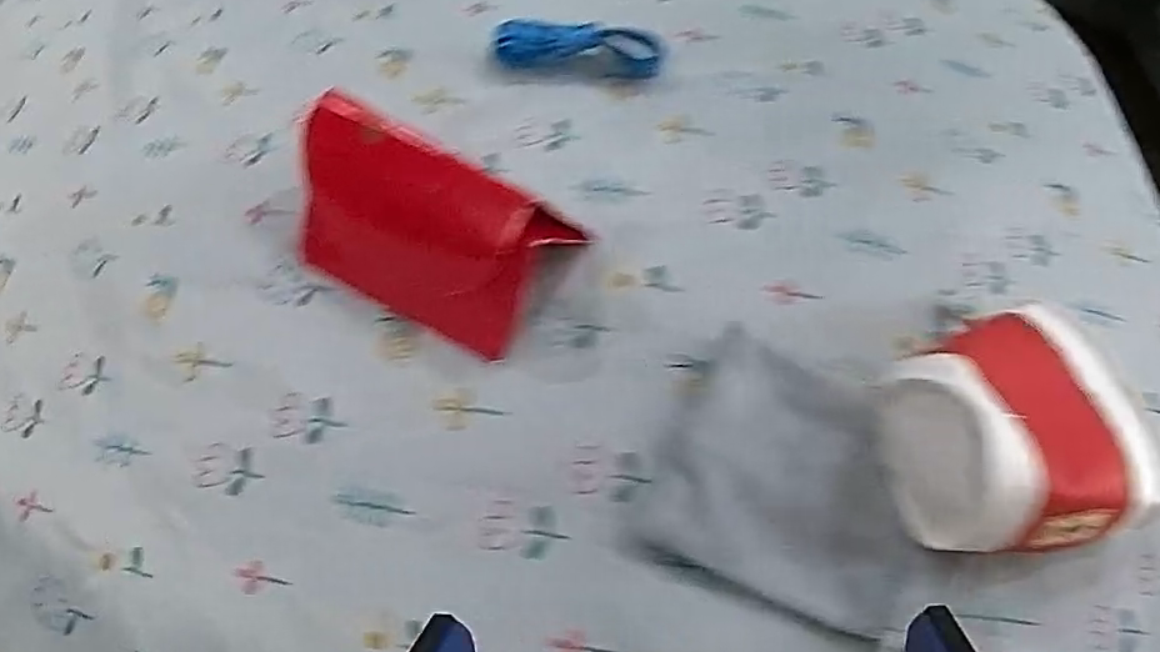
1. Right or left: which direction should I push the grey cloth at (769, 491) to widen its gap from the photo's centre line?
right
2. Someone directly behind the camera, looking where it looks, wants to face the pale blue flowered cloth at (54, 486). Should they turn left or right?
left
